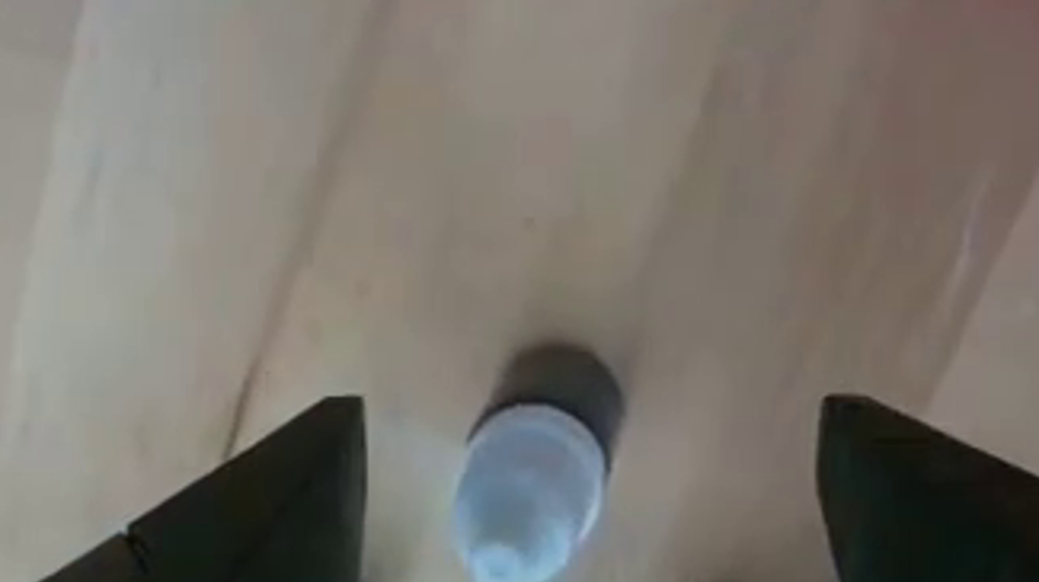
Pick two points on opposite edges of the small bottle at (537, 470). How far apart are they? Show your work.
Real size ≈ 1.6 cm
Edges: (468, 453), (602, 487)
Apparent size = √((602 - 468)² + (487 - 453)²) = 138 px
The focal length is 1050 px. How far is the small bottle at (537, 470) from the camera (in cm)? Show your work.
Depth = focal length × real size / apparent size = 1050 × 1.6 / 138 = 12.2 cm
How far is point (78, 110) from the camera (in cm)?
15.6
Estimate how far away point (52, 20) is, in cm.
15.4
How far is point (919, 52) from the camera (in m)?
0.133
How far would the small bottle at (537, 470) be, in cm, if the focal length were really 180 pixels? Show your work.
Depth = focal length × real size / apparent size = 180 × 1.6 / 138 = 2.1 cm
